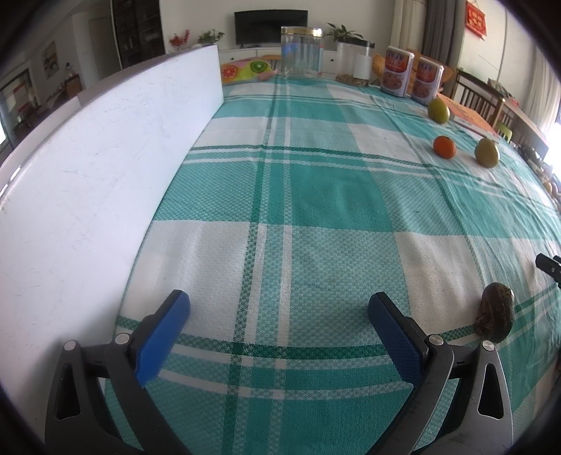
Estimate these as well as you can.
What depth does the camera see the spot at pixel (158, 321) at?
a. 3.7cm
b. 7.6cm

b

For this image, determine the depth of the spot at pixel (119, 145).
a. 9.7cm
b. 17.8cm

a

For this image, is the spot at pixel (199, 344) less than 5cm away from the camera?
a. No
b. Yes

a

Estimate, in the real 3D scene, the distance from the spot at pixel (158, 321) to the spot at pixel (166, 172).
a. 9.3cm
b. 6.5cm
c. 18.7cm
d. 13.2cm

d

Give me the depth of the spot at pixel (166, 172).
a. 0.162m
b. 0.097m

a

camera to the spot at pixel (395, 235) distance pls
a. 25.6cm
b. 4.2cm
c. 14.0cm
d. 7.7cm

c

